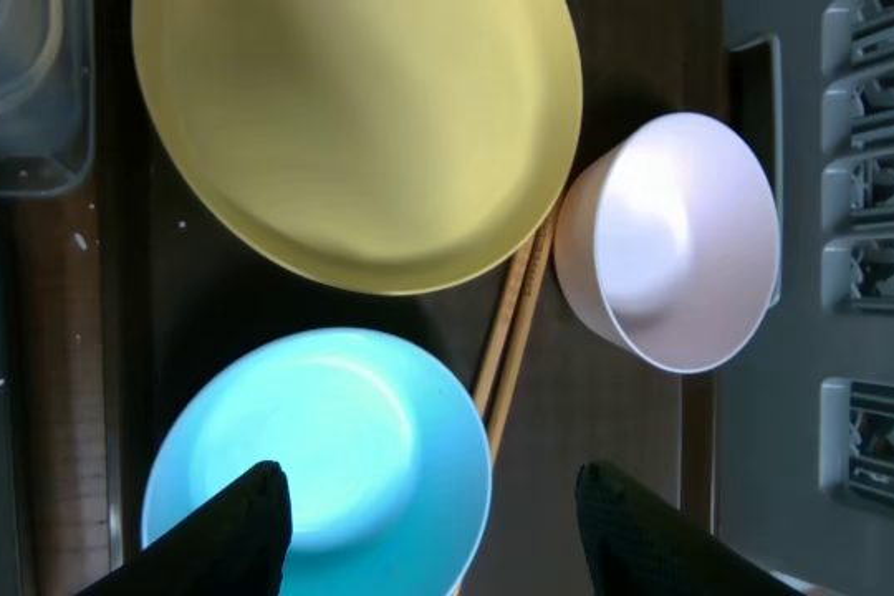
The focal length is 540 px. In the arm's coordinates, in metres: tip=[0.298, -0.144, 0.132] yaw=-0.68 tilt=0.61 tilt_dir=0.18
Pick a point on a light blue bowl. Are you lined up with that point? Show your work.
Light blue bowl: at (338, 403)
Where the gripper would land if lowered vertically: (286, 377)
Error right in the image: about 0.021 m
Error up in the image: about -0.012 m
Image right, in the arm's axes = (cos(yaw), sin(yaw)) = (cos(-0.68), sin(-0.68)) = (0.778, -0.629)
Image up, in the arm's axes = (-sin(yaw), cos(yaw)) = (0.629, 0.778)
Move = error right * image right + error up * image up = 0.021 * (0.778, -0.629) + (-0.012) * (0.629, 0.778) = (0.009, -0.023) m
Goal = tip + move = (0.298, -0.144) + (0.009, -0.023) = (0.307, -0.167) m
Distance to move = sqrt(0.009^2 + (-0.023)^2) = 0.025 m
Lined up (within 0.02 m)? 0.025 >= 0.02, so no
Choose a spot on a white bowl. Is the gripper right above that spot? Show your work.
White bowl: at (666, 242)
Where the gripper would land if lowered vertically: (286, 377)
Error right in the image: about 0.201 m
Error up in the image: about 0.065 m
Image right, in the arm's axes = (cos(yaw), sin(yaw)) = (cos(-0.68), sin(-0.68)) = (0.778, -0.629)
Image up, in the arm's axes = (-sin(yaw), cos(yaw)) = (0.629, 0.778)
Move = error right * image right + error up * image up = 0.201 * (0.778, -0.629) + 0.065 * (0.629, 0.778) = (0.197, -0.076) m
Goal = tip + move = (0.298, -0.144) + (0.197, -0.076) = (0.495, -0.220) m
Distance to move = sqrt(0.197^2 + (-0.076)^2) = 0.211 m
Lined up (within 0.02 m)? 0.211 >= 0.02, so no
